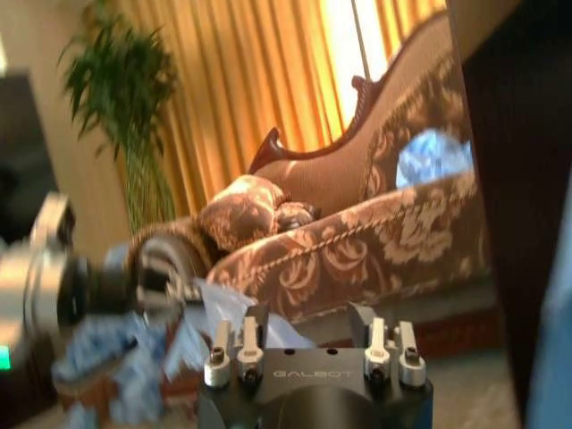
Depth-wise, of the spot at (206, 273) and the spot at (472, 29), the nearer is the spot at (472, 29).
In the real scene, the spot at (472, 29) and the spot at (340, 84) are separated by 2.0 metres, point to point.
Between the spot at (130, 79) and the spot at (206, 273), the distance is 1.4 metres.
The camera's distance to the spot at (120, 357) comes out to 1.5 metres.
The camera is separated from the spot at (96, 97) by 2.0 metres.
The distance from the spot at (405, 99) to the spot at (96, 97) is 2.0 metres.
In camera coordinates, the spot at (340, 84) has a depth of 2.4 metres.
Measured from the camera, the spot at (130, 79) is 2.0 metres away.
